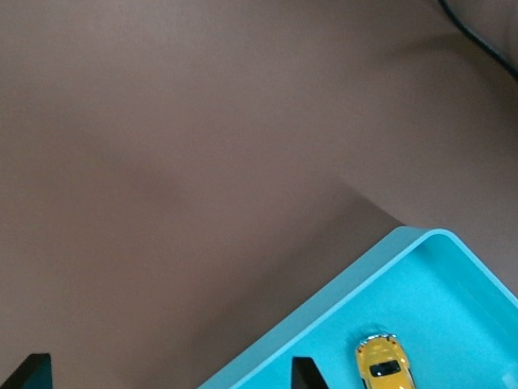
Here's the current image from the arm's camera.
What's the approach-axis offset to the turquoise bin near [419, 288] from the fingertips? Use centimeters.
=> Something like 23 cm.
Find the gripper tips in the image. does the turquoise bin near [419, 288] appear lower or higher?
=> In the image, the turquoise bin near [419, 288] appears higher than the gripper tips.
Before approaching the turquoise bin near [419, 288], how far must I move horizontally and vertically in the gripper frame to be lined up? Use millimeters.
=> To line the gripper up with the turquoise bin near [419, 288] in its own frame, it should move 223 mm to the right and 36 mm down.
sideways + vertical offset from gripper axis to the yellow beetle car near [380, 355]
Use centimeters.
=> Shift 18 cm to the right and 10 cm down.
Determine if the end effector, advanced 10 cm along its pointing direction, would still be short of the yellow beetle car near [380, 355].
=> yep
